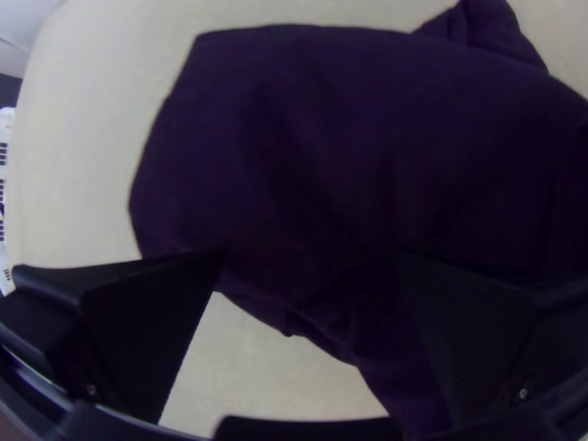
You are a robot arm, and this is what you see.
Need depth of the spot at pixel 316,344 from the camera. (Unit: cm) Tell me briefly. 15.0 cm from the camera.
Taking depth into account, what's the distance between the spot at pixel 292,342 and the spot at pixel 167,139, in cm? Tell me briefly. Around 15.4 cm, point to point.
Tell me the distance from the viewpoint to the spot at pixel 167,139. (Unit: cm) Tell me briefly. Estimated at 15.4 cm.
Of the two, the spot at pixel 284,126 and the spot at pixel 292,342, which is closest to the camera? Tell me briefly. I'd say the spot at pixel 284,126.
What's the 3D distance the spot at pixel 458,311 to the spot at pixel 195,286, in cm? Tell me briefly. It's about 8.3 cm.
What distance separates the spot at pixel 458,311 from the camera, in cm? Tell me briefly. Somewhere near 6.6 cm.
